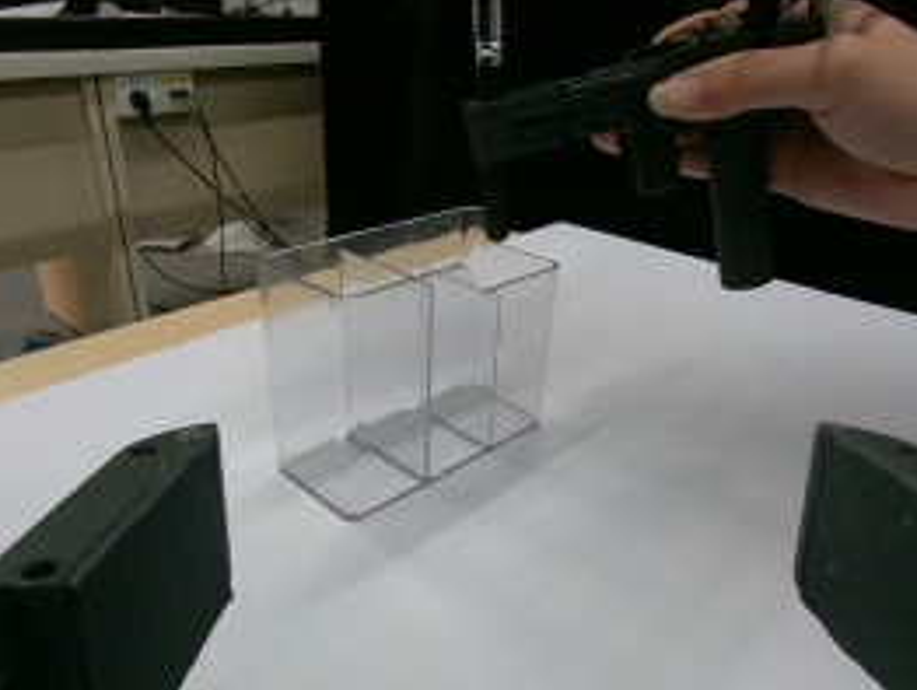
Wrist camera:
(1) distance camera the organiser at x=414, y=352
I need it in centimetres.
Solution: 30.5
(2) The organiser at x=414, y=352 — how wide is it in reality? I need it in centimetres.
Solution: 13.4
